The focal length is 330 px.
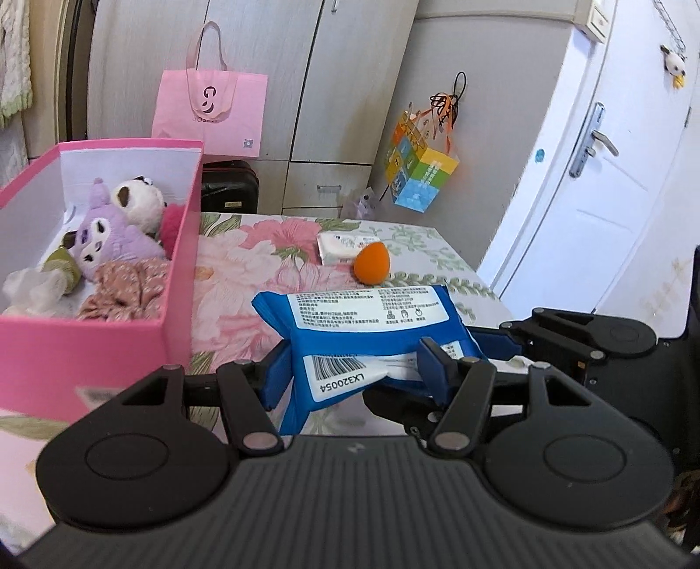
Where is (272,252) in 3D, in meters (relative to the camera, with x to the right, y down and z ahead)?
(-0.096, -0.021, 0.379)

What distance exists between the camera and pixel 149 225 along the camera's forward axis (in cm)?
29.7

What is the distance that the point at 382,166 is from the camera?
119.9cm

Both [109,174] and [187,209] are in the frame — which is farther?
[109,174]

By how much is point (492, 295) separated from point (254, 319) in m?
0.318

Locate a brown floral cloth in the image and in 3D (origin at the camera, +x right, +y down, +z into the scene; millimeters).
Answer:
(127, 288), at (-184, 15, 219)

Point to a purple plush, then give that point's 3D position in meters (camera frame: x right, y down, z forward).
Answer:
[114,236], at (-0.221, -0.031, 0.242)

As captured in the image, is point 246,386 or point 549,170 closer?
point 246,386

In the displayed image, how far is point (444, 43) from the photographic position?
0.845 m

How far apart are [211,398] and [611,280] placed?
5.162ft

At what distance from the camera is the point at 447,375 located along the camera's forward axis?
105mm

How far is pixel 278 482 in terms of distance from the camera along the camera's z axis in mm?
47

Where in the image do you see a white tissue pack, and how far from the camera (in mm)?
(339, 247), 388 mm

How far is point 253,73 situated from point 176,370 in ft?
3.074

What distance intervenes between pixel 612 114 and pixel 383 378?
0.951m

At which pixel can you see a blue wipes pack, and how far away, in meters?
(372,324), 0.161 meters

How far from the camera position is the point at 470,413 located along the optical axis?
7.0 centimetres

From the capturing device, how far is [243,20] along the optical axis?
0.709 meters

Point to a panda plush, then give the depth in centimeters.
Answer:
[138, 205], 27.9 centimeters

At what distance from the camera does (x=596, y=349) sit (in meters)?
0.129

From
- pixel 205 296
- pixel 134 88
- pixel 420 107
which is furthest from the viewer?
pixel 420 107

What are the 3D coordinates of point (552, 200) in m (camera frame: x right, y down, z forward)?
(0.519, -0.181, 0.727)

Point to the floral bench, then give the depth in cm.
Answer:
[245, 271], 34.1 cm
